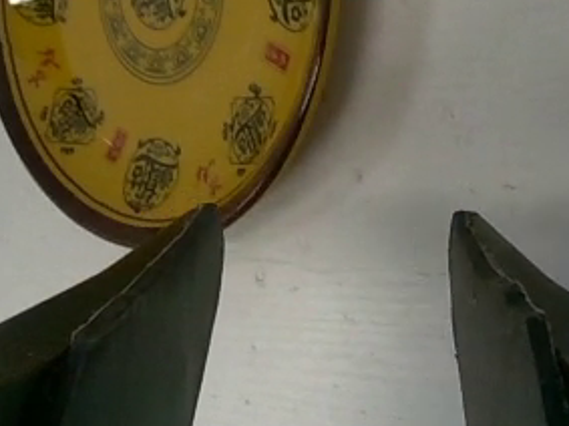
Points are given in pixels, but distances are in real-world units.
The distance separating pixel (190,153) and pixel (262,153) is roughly 0.033 m.
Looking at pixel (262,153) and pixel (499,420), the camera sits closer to pixel (499,420).
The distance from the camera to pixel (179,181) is 0.231 m.
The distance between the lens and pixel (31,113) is 0.264 m.
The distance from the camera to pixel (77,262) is 0.283 m.
